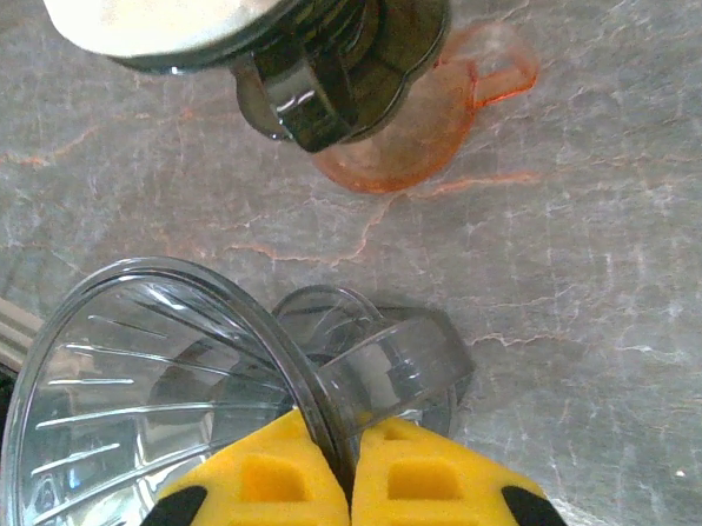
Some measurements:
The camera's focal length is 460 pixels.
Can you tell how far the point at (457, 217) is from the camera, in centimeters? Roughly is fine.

25

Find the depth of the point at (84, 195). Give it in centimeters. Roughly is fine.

36

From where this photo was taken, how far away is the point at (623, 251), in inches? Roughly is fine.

9

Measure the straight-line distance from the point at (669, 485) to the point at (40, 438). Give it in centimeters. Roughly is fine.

25

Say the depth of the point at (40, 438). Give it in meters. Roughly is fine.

0.13

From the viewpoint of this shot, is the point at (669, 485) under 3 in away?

no

